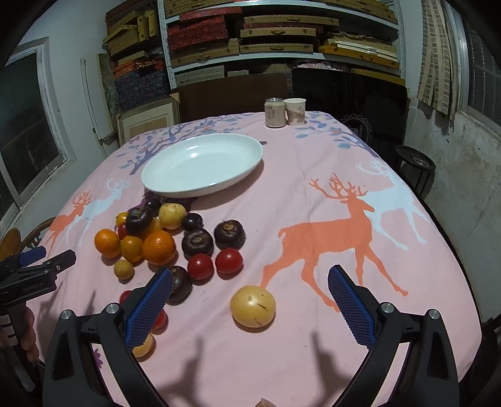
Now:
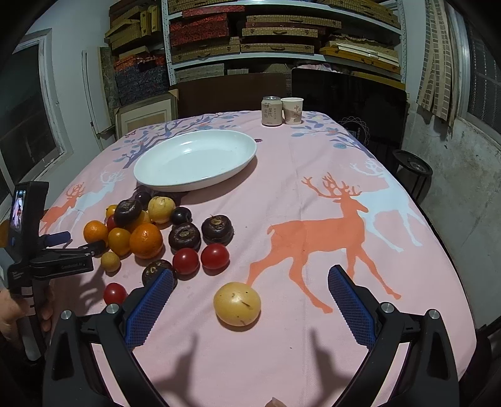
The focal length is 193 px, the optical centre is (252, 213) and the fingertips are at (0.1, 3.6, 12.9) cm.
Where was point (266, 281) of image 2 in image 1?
[280, 283]
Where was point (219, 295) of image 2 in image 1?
[236, 298]
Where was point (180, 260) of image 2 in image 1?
[195, 265]
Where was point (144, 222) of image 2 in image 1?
[156, 229]
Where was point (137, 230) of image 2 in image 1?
[150, 238]
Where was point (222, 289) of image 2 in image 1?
[238, 292]
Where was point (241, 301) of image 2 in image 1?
[257, 303]
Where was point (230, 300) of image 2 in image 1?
[247, 303]
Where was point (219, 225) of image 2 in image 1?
[231, 230]
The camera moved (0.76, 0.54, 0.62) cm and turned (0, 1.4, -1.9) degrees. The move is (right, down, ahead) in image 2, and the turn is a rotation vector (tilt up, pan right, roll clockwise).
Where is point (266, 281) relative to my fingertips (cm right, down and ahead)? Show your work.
Match in image 1: (280, 283)
Lens distortion: small
Without the rotation = (280, 283) rotated by (0, -1.4, 1.9) degrees = (273, 284)
Disparity in x = 273 - 266 = 7 px, too small to triangulate
Depth ≈ 19.2 cm
Right of the camera ≈ 1.5 cm
Down from the camera ≈ 7.1 cm
From the fingertips = (right, down, depth) - fingertips = (1.5, 7.1, 19.2) - (0.1, 3.6, 12.9) = (1.4, 3.5, 6.3) cm
If I closed now, would that point be between the fingertips? no
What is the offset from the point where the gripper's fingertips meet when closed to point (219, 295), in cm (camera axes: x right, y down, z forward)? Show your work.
Match in image 1: (236, 298)
Lens distortion: small
Without the rotation = (236, 298) rotated by (0, -1.4, 1.9) degrees = (228, 298)
Disparity in x = 228 - 219 = 9 px, too small to triangulate
Depth ≈ 15.9 cm
Right of the camera ≈ -2.9 cm
Down from the camera ≈ 7.2 cm
From the fingertips = (right, down, depth) - fingertips = (-2.9, 7.2, 15.9) - (0.1, 3.6, 12.9) = (-3.0, 3.6, 3.0) cm
If I closed now, would that point be between the fingertips? no
